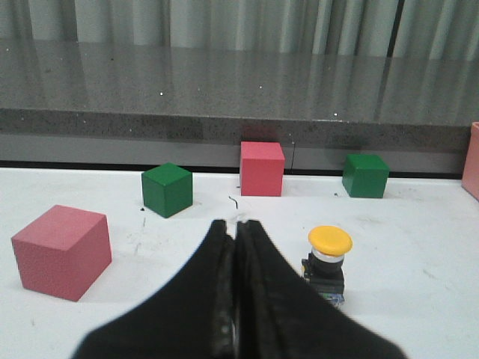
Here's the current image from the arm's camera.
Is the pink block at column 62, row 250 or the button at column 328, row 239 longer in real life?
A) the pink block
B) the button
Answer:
A
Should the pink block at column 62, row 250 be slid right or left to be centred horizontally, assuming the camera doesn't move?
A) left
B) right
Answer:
B
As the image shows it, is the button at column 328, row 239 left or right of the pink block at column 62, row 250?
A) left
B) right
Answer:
B
